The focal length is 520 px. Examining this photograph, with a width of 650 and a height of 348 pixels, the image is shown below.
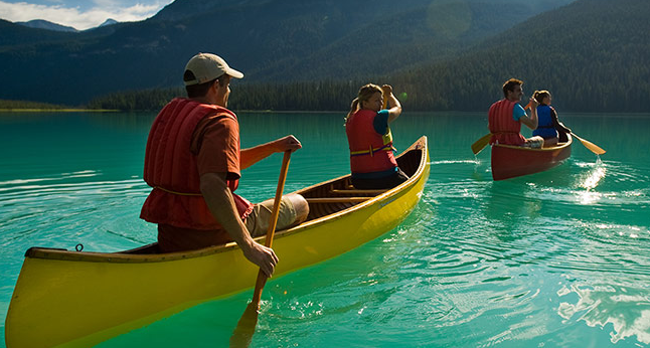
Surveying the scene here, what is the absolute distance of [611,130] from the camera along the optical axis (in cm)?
3667

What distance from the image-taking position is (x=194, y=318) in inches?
194

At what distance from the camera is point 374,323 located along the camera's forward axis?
4831 millimetres

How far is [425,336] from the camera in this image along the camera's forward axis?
14.8ft

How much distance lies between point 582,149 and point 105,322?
22133mm

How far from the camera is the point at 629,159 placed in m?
17.6

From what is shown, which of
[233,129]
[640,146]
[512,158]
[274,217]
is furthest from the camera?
[640,146]

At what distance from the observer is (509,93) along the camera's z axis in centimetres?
1258

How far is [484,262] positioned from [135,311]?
13.6 ft

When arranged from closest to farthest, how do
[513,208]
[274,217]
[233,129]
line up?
[233,129] → [274,217] → [513,208]

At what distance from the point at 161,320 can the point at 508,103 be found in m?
10.7

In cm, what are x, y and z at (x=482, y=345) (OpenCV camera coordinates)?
(134, 146, 430)

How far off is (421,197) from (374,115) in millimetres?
3275

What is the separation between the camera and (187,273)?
184 inches

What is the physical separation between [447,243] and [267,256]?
381cm

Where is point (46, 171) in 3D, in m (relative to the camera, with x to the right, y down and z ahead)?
(-7.93, -0.08, 15.61)

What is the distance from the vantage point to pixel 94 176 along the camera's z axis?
1448 centimetres

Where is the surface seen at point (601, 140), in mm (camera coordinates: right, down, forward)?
(15348, -1868, 27293)

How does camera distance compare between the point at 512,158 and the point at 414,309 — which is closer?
the point at 414,309

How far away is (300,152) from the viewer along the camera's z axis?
2122 centimetres

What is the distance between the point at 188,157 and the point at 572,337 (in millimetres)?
3618

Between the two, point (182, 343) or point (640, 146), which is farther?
point (640, 146)

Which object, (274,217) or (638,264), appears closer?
(274,217)
